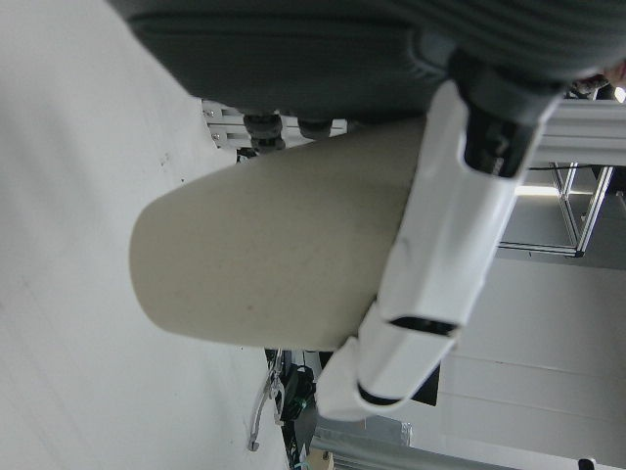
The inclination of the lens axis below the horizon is 15°.
